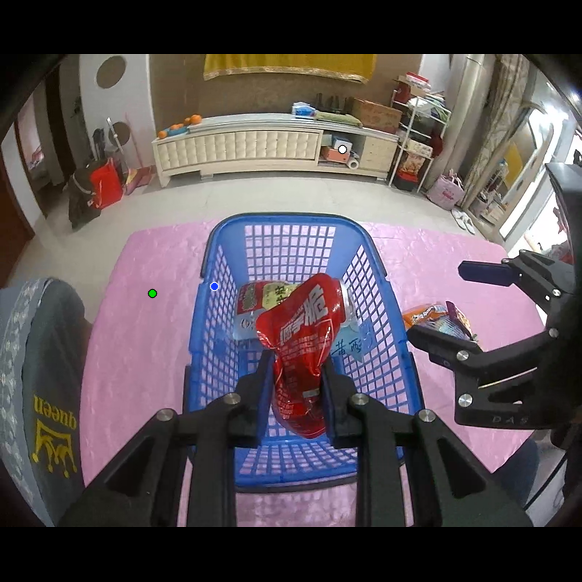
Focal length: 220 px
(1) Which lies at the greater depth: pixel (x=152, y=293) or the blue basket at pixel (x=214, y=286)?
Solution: pixel (x=152, y=293)
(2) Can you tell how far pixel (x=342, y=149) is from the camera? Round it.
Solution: 51 inches
